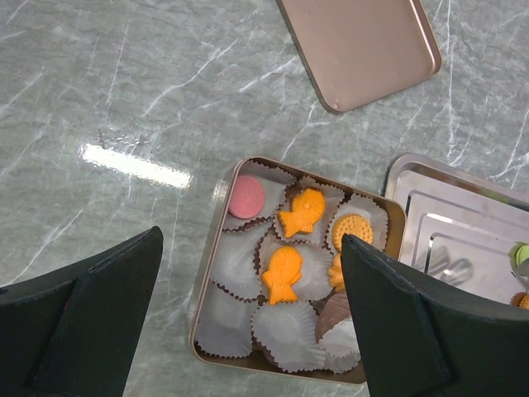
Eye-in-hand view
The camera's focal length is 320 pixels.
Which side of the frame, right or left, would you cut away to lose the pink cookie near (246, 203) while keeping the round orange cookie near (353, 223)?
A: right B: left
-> B: left
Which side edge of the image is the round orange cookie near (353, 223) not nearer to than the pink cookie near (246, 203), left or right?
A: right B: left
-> B: left
